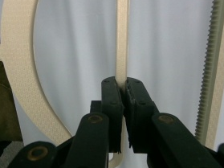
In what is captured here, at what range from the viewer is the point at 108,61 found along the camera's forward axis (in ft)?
0.67

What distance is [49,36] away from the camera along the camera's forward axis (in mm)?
200

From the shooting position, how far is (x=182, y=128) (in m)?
0.07

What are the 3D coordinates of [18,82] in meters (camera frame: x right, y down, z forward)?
(-0.044, -0.001, 0.080)

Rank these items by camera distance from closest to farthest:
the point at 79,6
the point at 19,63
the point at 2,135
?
the point at 19,63, the point at 79,6, the point at 2,135

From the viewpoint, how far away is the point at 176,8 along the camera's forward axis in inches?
7.56

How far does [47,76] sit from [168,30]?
0.15 m

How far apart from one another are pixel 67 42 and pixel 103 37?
4.3 centimetres

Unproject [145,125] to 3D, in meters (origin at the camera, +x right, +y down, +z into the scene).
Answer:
(0.015, 0.018, 0.077)

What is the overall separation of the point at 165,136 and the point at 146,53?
15.1cm

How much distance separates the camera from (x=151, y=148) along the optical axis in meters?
0.07

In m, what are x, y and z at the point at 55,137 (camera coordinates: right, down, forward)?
(-0.030, 0.029, 0.093)

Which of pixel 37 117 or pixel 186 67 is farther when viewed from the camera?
pixel 186 67

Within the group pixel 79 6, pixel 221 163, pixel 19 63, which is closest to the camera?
pixel 221 163

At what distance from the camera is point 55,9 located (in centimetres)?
19.3

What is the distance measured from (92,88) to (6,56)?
138 mm

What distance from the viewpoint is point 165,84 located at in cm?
20.9

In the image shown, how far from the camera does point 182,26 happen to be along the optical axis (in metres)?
0.20

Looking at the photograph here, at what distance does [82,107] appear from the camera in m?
0.22

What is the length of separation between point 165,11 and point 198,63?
0.231 ft

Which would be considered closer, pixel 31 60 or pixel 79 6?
pixel 31 60

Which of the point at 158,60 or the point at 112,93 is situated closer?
the point at 112,93

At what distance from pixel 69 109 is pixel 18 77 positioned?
143 mm
